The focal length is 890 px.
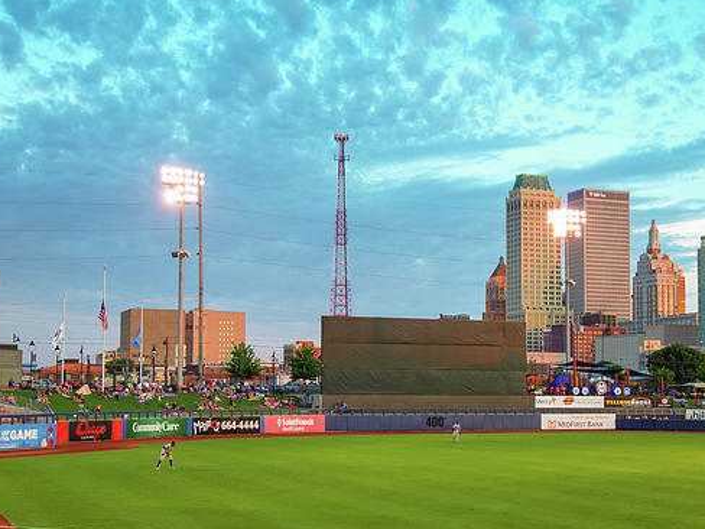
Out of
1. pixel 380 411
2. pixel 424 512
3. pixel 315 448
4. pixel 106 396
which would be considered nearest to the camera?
pixel 424 512

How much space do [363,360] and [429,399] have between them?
592cm

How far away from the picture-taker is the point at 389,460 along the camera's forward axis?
4156cm

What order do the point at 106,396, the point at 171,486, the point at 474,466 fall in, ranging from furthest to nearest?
the point at 106,396, the point at 474,466, the point at 171,486

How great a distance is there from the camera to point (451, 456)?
43866mm

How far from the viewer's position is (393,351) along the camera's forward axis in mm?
66861

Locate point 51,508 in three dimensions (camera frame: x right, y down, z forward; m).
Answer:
(-9.03, 7.31, 26.97)

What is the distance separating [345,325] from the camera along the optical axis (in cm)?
6651

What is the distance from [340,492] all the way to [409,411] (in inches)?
1414

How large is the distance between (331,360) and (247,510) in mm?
39584

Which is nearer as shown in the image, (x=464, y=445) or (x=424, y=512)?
(x=424, y=512)

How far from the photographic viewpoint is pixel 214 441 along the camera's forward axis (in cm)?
5335

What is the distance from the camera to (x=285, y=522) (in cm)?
2413

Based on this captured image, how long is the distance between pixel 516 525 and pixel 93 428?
3424 cm

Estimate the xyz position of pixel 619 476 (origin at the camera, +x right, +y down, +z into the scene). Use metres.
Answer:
(10.53, 8.36, 34.96)

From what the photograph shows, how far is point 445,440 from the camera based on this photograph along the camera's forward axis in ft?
183

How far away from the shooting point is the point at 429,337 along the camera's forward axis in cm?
6786

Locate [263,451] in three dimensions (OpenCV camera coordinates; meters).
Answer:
(-4.57, 9.68, 46.18)

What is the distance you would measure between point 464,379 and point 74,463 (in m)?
35.0

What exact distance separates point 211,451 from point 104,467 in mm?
8663

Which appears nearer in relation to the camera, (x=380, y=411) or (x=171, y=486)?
(x=171, y=486)

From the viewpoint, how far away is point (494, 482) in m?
33.1

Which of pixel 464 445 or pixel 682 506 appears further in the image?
pixel 464 445
